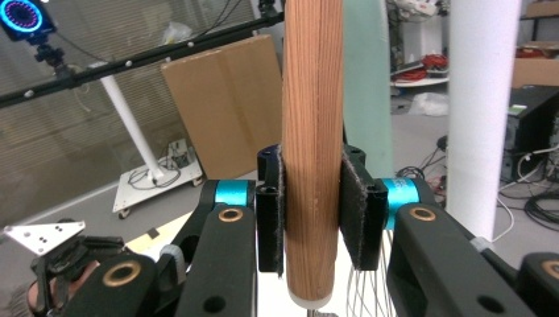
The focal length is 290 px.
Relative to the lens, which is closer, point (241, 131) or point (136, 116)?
point (241, 131)

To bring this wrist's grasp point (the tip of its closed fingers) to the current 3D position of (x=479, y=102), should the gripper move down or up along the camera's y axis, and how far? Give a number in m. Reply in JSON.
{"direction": "up", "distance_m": 0.028}

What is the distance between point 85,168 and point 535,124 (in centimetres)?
314.1

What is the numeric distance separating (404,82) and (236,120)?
163.0 centimetres

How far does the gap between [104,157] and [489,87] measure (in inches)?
116.51

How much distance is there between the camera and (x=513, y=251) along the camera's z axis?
1.11 meters

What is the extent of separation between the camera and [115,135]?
8.314 ft

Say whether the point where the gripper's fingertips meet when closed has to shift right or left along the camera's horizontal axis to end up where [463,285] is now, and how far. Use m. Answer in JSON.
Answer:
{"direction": "right", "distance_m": 0.022}

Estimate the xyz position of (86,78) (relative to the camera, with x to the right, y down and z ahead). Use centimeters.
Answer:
(-70.3, -29.0, 103.4)

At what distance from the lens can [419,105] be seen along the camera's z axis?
2382 mm

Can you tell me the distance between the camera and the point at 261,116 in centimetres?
207.2

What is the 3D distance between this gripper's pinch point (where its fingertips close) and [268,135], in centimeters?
204.4

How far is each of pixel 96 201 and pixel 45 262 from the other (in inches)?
93.98

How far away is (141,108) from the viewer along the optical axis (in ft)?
8.10

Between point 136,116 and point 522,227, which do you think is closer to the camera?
point 522,227

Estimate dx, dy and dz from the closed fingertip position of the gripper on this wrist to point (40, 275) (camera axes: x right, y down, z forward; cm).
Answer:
(-35.6, 16.1, 30.0)

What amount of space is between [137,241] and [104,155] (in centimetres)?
221.2

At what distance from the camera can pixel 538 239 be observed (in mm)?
1121

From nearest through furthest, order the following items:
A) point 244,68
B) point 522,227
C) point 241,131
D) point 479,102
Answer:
point 479,102
point 522,227
point 244,68
point 241,131

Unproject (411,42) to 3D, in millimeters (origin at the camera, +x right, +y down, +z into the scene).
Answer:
(1284, -1117, 2756)

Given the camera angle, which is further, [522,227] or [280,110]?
[280,110]

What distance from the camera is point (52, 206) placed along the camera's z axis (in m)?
2.52

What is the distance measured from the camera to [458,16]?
3.67 inches

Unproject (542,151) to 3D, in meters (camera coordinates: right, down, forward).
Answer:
(1.142, -0.031, 1.234)

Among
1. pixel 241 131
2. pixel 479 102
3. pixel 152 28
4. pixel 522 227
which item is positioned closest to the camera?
pixel 479 102

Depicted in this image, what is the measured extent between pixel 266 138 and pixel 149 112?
1134 mm

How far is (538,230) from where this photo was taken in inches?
45.34
